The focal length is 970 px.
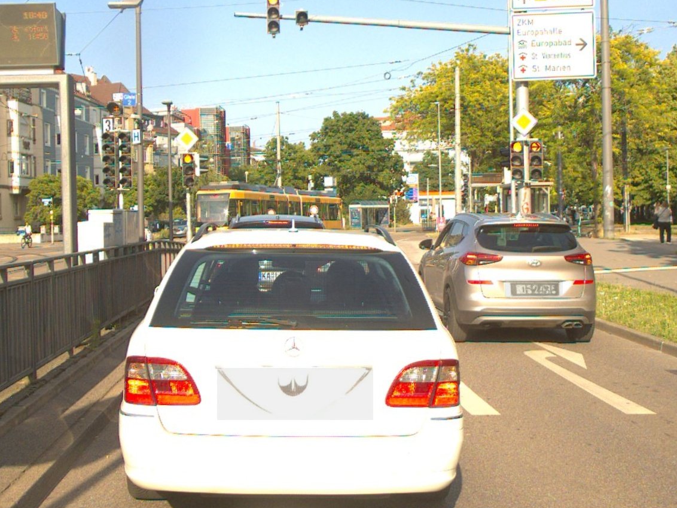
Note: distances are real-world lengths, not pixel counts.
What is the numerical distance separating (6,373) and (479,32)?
51.9 ft

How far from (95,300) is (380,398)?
21.1 feet

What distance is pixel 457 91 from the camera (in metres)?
68.3

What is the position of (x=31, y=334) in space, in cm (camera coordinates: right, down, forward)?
(-245, 62, 768)

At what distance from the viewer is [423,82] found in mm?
75585

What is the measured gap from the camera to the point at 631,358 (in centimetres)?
1123

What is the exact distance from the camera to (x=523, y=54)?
20503 millimetres

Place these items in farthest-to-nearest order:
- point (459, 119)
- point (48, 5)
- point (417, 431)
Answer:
point (459, 119) → point (48, 5) → point (417, 431)

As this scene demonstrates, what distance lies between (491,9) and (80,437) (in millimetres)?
15908

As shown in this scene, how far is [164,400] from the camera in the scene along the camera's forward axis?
4.60m

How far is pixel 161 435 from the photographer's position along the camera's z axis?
4411 mm

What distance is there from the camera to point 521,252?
1201 cm

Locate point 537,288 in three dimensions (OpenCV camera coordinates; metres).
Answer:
(2.47, 0.40, 12.10)

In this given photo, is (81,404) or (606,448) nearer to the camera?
(606,448)

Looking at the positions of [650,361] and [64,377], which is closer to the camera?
[64,377]

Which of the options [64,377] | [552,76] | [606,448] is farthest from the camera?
[552,76]

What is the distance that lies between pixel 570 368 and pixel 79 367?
5.12 metres

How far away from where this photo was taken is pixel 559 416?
7.89 m

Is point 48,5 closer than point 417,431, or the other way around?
point 417,431

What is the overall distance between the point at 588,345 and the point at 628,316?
7.88 ft

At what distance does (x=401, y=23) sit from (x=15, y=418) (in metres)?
15.6

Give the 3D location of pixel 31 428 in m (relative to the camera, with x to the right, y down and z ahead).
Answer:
(-2.11, 1.14, 6.60)

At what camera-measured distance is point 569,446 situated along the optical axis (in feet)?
22.5
